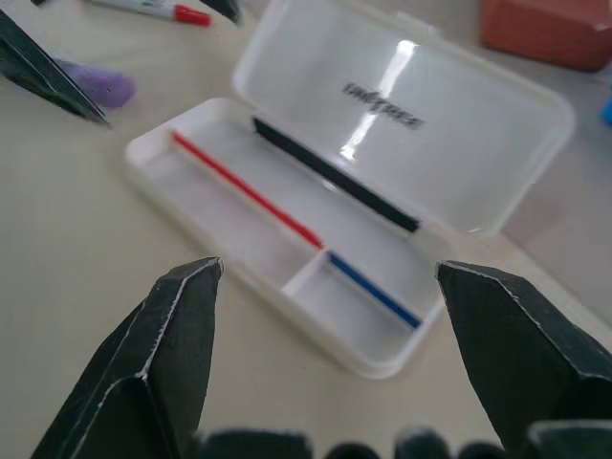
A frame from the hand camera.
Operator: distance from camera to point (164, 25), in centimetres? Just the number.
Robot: 34.0
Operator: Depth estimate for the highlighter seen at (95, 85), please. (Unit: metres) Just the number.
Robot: 0.258
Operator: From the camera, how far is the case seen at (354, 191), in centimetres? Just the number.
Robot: 22.2
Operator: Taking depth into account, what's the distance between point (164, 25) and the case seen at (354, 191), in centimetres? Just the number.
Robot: 25.5
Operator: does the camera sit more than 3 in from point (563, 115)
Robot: yes
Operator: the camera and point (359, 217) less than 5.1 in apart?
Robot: no
